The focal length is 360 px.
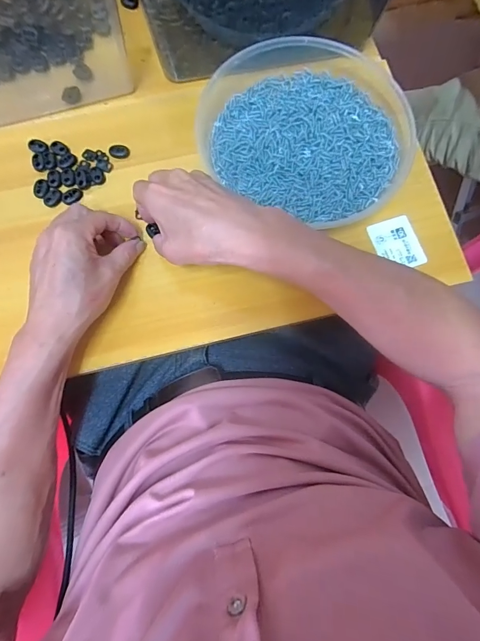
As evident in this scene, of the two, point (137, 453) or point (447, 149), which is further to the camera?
point (447, 149)

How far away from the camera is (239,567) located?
0.718 ft

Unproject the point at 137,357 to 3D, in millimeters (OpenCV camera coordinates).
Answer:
(-103, 37, 362)

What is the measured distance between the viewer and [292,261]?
0.953 feet

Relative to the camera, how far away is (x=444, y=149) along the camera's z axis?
0.688m

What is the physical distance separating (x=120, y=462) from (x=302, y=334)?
0.217 m

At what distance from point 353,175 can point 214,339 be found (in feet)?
0.738

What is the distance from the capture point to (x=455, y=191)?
87.4cm

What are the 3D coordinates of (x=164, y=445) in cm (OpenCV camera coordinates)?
(-6.5, 10.7, 30.8)

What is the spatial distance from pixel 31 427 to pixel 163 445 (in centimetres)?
10.9

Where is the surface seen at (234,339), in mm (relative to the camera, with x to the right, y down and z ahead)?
(-5, 21, 384)

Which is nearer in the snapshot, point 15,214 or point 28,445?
point 28,445

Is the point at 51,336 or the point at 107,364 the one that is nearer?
the point at 51,336

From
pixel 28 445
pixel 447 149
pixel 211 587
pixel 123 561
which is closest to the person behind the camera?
pixel 211 587

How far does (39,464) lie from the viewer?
302mm

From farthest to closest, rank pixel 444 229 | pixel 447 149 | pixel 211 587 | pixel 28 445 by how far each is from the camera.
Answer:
pixel 447 149, pixel 444 229, pixel 28 445, pixel 211 587

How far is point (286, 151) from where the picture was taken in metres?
0.379

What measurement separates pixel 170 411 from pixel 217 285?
0.140 meters

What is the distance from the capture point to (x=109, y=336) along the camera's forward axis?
368 mm

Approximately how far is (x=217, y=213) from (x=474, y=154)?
59.4cm

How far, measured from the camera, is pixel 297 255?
289 mm

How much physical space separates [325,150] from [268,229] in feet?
0.477

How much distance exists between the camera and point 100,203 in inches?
15.86
